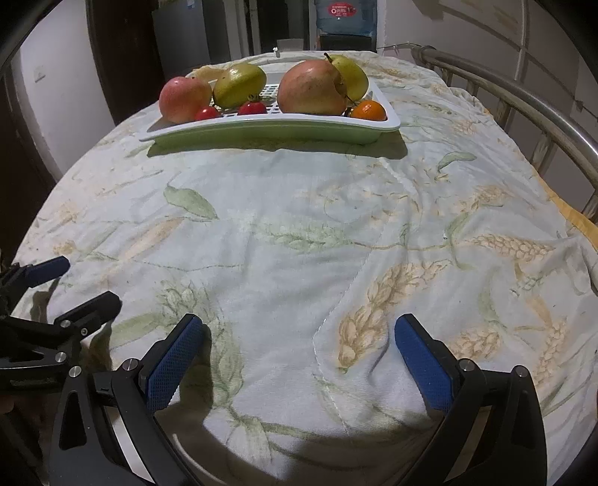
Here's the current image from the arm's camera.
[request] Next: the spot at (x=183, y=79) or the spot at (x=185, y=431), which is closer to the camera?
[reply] That's the spot at (x=185, y=431).
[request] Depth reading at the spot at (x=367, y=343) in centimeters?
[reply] Looks like 10.0 cm.
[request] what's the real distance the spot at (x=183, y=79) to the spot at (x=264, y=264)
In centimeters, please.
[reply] About 27.4 cm.
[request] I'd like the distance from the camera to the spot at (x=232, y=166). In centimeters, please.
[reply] I'd say 19.4 cm.
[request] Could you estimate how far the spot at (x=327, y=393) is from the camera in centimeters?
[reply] The depth is 8.3 cm.
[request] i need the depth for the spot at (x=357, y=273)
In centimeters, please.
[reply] About 12.6 cm from the camera.
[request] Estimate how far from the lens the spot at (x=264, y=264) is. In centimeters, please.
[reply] Around 13.2 cm.
